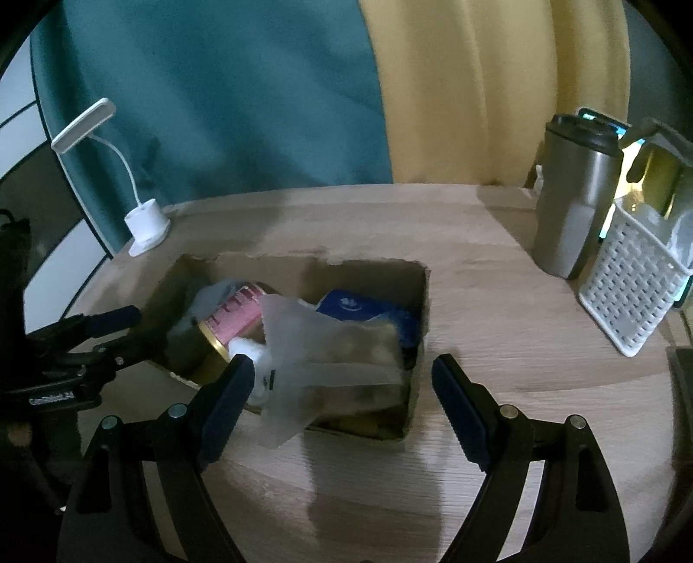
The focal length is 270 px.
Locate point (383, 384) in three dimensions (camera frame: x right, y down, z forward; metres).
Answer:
(0.019, 0.047, 0.117)

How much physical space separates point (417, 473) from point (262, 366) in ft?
0.43

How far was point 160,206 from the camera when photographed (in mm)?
593

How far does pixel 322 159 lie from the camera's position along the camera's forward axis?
0.43 meters

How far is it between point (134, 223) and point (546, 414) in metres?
0.70

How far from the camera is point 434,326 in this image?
0.741 ft

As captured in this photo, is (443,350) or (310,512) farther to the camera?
(443,350)

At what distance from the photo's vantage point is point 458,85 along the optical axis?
0.26 meters

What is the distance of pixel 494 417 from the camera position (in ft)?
0.22

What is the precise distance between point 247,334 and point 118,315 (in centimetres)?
12.5

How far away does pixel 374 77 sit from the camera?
11.64 inches

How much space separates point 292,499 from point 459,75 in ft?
1.59

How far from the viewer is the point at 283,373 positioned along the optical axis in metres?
0.12

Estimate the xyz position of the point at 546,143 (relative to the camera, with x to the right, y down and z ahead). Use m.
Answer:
(0.190, -0.131, 0.169)

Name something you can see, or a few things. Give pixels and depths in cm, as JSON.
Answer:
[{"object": "blue packet", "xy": [347, 305], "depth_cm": 19.5}, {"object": "white lamp", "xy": [145, 225], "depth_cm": 43.8}, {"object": "translucent bag", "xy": [329, 355], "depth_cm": 11.6}, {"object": "wooden table", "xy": [497, 303], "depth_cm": 22.6}, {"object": "steel tumbler", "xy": [567, 208], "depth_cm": 17.6}, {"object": "teal curtain", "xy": [217, 95], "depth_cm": 33.8}]

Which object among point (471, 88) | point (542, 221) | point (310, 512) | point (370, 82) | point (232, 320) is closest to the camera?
point (310, 512)

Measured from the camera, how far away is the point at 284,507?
138mm

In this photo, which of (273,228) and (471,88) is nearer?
(471,88)
